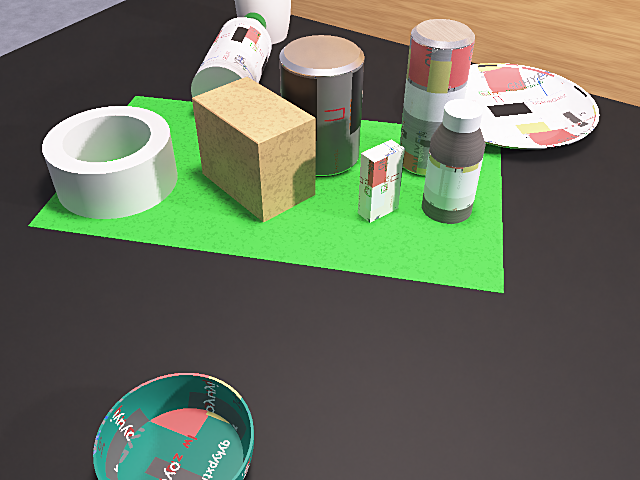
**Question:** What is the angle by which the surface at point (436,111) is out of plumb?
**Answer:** Approx. 0°

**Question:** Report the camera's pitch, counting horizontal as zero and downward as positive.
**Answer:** Approx. 42°

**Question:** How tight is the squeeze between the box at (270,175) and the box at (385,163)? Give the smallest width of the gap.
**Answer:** Approx. 5 centimeters

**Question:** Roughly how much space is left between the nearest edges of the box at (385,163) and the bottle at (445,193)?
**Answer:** Approx. 2 centimeters

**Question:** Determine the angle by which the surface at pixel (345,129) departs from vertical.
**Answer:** Approx. 0°

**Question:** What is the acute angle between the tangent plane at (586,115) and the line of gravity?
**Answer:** Approx. 61°

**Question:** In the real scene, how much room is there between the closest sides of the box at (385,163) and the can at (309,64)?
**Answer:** Approx. 5 centimeters

